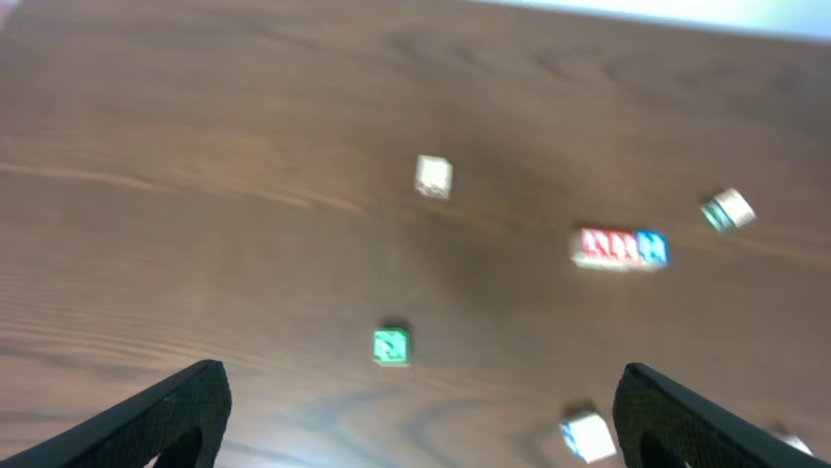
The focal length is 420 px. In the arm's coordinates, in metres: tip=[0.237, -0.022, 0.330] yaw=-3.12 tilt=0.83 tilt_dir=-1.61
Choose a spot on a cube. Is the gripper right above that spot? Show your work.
Cube: pixel (391, 349)
Spot straight below the gripper: (393, 395)
Error right in the image ≈ -0.003 m
Error up in the image ≈ 0.042 m
Image right, in the arm's axes = (cos(yaw), sin(yaw)) = (cos(-3.12), sin(-3.12)) = (-1.000, -0.022)
Image up, in the arm's axes = (-sin(yaw), cos(yaw)) = (0.022, -1.000)
Move = error right · image right + error up · image up = -0.003 · (-1.000, -0.022) + 0.042 · (0.022, -1.000) = (0.004, -0.042) m
Goal = tip + move = (0.237, -0.022) + (0.004, -0.042) = (0.241, -0.064) m
Distance to move = √(0.004² + (-0.042)²) = 0.042 m
Lined up (within 0.02 m)? 0.042 ≥ 0.02, so no
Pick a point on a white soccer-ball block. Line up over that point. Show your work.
White soccer-ball block: pixel (587, 436)
Spot straight below the gripper: (393, 395)
Error right in the image ≈ 0.178 m
Error up in the image ≈ -0.033 m
Image right, in the arm's axes = (cos(yaw), sin(yaw)) = (cos(-3.12), sin(-3.12)) = (-1.000, -0.022)
Image up, in the arm's axes = (-sin(yaw), cos(yaw)) = (0.022, -1.000)
Move = error right · image right + error up · image up = 0.178 · (-1.000, -0.022) + (-0.033) · (0.022, -1.000) = (-0.179, 0.029) m
Goal = tip + move = (0.237, -0.022) + (-0.179, 0.029) = (0.058, 0.007) m
Distance to move = √((-0.179)² + 0.029²) = 0.181 m
Lined up to begin with (within 0.02 m)? 0.181 ≥ 0.02, so no
